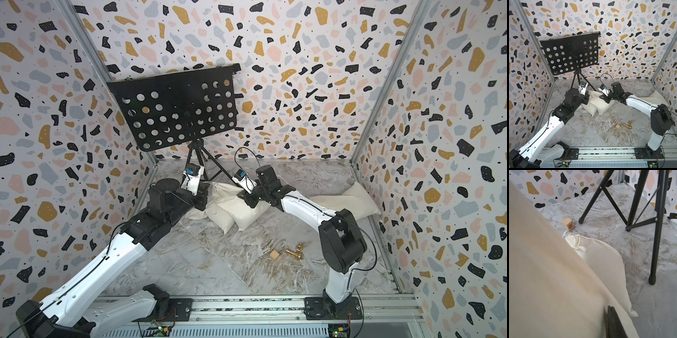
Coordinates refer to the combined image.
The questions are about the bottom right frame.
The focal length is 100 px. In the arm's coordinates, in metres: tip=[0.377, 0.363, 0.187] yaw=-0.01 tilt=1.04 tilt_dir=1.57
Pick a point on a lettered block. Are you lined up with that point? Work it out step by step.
Lettered block: pixel (567, 223)
Spot straight below the gripper: (604, 312)
Error right in the picture ≈ -0.134 m
Error up in the picture ≈ 0.274 m
Picture right, in the arm's axes = (cos(yaw), sin(yaw)) = (cos(-0.01), sin(-0.01)) = (1.000, -0.010)
Picture up, in the arm's axes = (-sin(yaw), cos(yaw)) = (0.010, 1.000)
Move = error right × picture right + error up × picture up = -0.134 × (1.000, -0.010) + 0.274 × (0.010, 1.000) = (-0.131, 0.275) m
Goal = tip + move = (0.377, 0.363) + (-0.131, 0.275) = (0.246, 0.638) m
Distance to move = √((-0.131)² + 0.275²) = 0.305 m
Lined up (within 0.02 m)? 0.305 ≥ 0.02, so no
